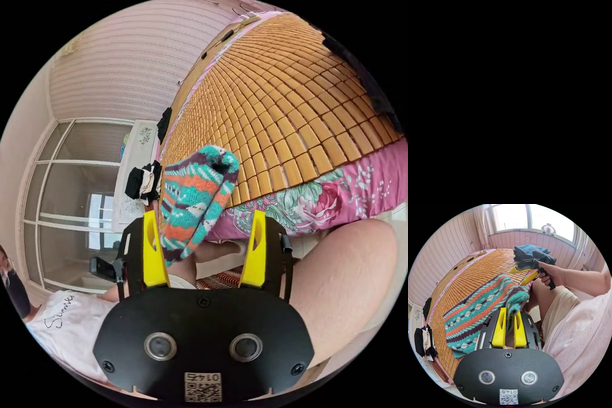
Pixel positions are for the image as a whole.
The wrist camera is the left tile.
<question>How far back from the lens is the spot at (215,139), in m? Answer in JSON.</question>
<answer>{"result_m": 0.34}</answer>
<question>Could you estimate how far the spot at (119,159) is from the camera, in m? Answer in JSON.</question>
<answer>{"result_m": 1.63}</answer>
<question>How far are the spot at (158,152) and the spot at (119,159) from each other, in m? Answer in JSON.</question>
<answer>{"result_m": 0.75}</answer>
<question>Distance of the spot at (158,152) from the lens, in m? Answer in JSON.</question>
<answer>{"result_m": 1.65}</answer>
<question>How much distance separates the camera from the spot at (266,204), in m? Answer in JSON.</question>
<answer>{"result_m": 0.19}</answer>
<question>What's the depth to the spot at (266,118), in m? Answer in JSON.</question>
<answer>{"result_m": 0.18}</answer>
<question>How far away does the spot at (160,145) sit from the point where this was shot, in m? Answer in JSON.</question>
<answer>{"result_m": 1.60}</answer>
